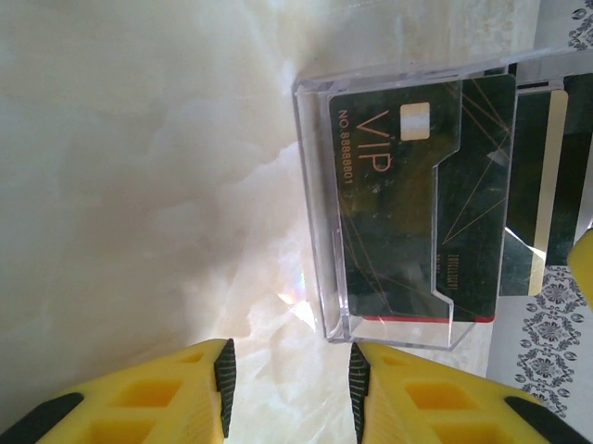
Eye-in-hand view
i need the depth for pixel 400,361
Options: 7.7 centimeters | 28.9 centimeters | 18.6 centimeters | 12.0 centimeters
7.7 centimeters
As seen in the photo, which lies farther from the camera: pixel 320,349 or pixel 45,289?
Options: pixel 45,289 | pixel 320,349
pixel 320,349
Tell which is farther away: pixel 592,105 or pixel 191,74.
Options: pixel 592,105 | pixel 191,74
pixel 592,105
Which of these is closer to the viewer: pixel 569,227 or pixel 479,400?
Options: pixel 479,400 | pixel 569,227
pixel 479,400
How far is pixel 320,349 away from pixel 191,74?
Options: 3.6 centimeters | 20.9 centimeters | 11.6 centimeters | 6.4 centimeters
11.6 centimeters
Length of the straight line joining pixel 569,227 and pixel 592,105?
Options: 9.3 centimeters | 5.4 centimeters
5.4 centimeters
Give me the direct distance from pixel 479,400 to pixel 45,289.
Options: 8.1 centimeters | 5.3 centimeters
8.1 centimeters
